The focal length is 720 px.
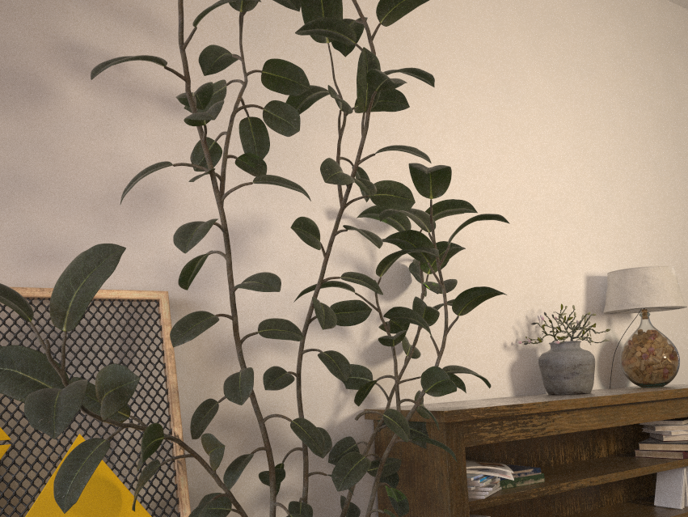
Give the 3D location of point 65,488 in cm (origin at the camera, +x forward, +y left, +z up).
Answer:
(170, 67, -55)

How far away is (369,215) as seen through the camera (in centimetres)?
284

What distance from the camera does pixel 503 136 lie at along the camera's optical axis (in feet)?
11.4

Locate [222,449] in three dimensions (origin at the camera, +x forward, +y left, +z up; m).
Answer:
(1.76, 0.30, -0.47)

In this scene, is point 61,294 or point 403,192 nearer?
point 61,294

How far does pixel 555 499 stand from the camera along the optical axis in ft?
10.6

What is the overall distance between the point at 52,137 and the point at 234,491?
4.24 ft

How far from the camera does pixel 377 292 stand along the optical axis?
7.15 feet

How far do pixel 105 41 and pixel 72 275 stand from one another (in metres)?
1.10

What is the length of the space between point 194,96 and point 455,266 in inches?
65.7

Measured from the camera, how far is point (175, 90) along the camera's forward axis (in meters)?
2.51

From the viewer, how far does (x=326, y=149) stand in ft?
9.34

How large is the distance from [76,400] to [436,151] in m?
2.14

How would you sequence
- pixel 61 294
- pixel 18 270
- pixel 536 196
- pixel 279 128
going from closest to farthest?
1. pixel 61 294
2. pixel 279 128
3. pixel 18 270
4. pixel 536 196

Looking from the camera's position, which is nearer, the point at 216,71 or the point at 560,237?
the point at 216,71

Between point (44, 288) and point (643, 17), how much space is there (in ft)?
12.7

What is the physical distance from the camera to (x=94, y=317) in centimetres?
215

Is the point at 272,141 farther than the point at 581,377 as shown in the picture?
No

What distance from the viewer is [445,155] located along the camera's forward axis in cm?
322

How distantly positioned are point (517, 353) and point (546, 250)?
0.57m

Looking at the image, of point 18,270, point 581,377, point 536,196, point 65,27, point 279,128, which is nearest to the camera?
point 279,128

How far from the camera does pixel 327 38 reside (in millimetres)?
2285

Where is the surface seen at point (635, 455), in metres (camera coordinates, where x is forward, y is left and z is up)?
(3.45, -1.41, -0.96)
